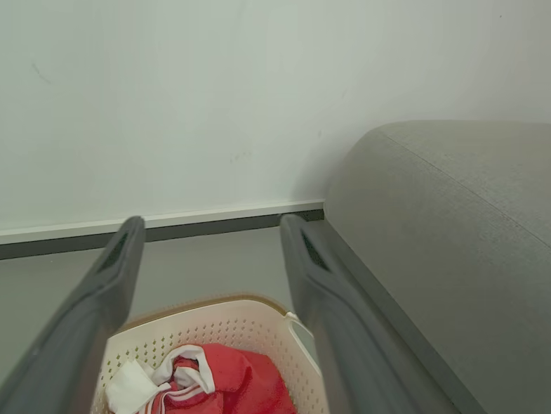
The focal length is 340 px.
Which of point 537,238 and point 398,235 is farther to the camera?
point 398,235

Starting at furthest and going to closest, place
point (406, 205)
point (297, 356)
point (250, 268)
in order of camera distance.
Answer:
point (250, 268) → point (406, 205) → point (297, 356)

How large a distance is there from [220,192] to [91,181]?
0.874 ft

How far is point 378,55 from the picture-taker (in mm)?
735

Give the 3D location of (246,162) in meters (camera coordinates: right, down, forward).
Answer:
(-0.061, -0.093, 0.721)

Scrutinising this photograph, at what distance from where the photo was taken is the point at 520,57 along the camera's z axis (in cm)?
93.3

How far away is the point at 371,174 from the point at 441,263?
19.4 cm

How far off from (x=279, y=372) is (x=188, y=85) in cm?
47.9

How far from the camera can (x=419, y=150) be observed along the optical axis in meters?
0.62

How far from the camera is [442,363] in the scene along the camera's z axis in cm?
55.2

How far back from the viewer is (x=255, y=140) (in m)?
0.70

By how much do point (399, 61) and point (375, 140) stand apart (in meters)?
0.21

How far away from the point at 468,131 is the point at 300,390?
1.748 feet

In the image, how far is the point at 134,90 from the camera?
53.2 cm

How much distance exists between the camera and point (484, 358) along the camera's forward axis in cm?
49.5

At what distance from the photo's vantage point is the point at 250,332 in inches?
20.23

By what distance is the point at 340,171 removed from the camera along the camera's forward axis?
0.73 meters

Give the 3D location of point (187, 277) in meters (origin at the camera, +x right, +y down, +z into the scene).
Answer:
(-0.175, 0.143, 0.666)

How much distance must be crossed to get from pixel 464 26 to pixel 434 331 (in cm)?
63.5

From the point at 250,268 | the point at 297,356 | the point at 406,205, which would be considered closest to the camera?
the point at 297,356

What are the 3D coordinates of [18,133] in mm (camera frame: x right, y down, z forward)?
(-398, -118, 471)

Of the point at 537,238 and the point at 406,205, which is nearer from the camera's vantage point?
the point at 537,238

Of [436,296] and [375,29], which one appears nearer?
[436,296]
